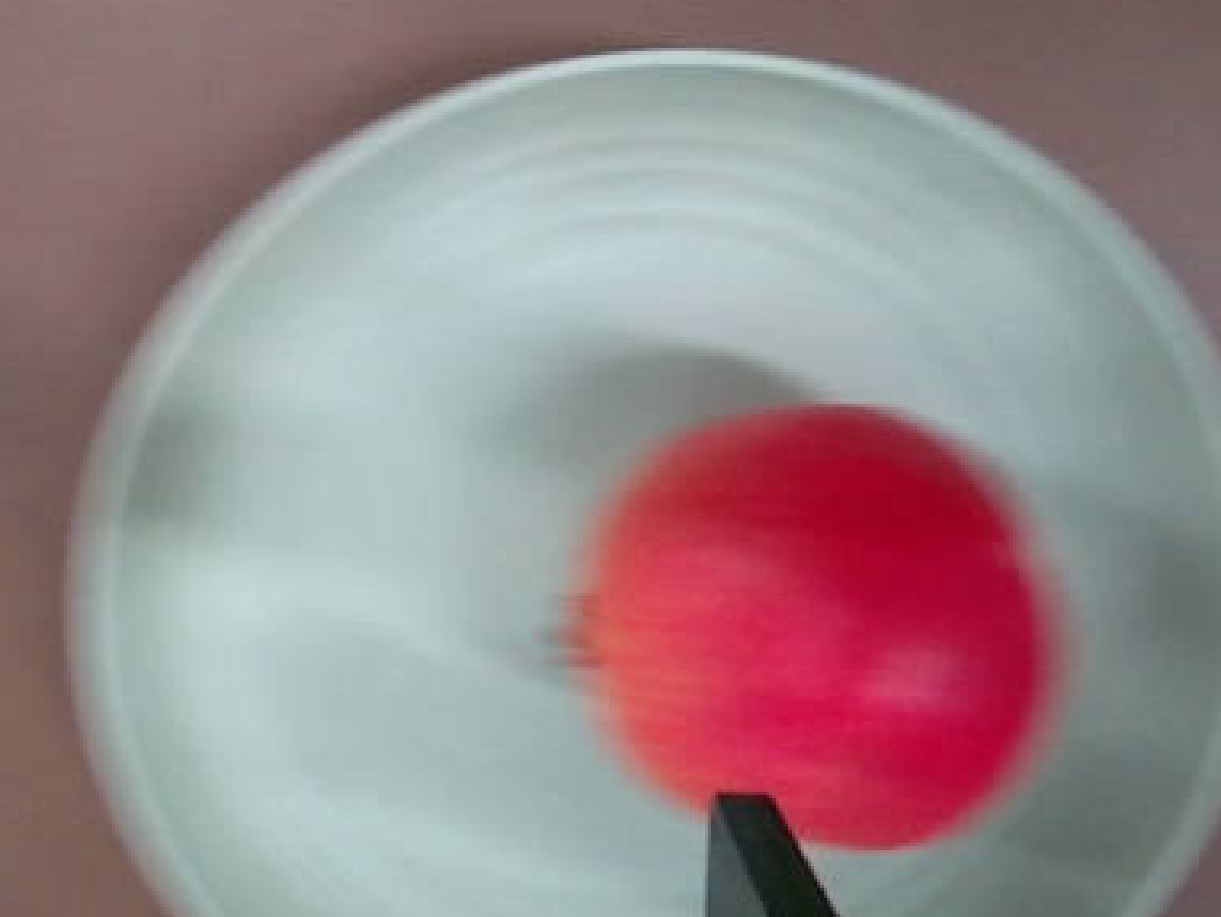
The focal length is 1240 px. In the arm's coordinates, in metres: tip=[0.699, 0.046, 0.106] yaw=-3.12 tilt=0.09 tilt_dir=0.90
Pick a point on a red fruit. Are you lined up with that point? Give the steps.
Red fruit: at (822, 620)
Where the gripper would land: (407, 566)
Gap right in the image ≈ 0.070 m
Gap up in the image ≈ 0.012 m (as if seen from straight overhead; perspective puts the point's pixel below the landing spot)
Image right, in the arm's axes = (cos(yaw), sin(yaw)) = (cos(-3.12), sin(-3.12)) = (-1.000, -0.022)
Image up, in the arm's axes = (-sin(yaw), cos(yaw)) = (0.022, -1.000)
Move = gap right × image right + gap up × image up = 0.070 × (-1.000, -0.022) + 0.012 × (0.022, -1.000) = (-0.070, -0.014) m
New position = tip + move = (0.699, 0.046) + (-0.070, -0.014) = (0.629, 0.032) m
Length of the move = √((-0.070)² + (-0.014)²) = 0.071 m
Lined up (within 0.02 m)? 0.071 ≥ 0.02, so no
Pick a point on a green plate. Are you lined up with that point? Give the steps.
Green plate: at (334, 553)
Where the gripper would land: (407, 566)
Gap right in the image ≈ -0.015 m
Gap up in the image ≈ 0.003 m
Image right, in the arm's axes = (cos(yaw), sin(yaw)) = (cos(-3.12), sin(-3.12)) = (-1.000, -0.022)
Image up, in the arm's axes = (-sin(yaw), cos(yaw)) = (0.022, -1.000)
Move = gap right × image right + gap up × image up = -0.015 × (-1.000, -0.022) + 0.003 × (0.022, -1.000) = (0.015, -0.003) m
New position = tip + move = (0.699, 0.046) + (0.015, -0.003) = (0.714, 0.043) m
Length of the move = √(0.015² + (-0.003)²) = 0.015 m
Lined up (within 0.02 m)? 0.015 < 0.02, so yes
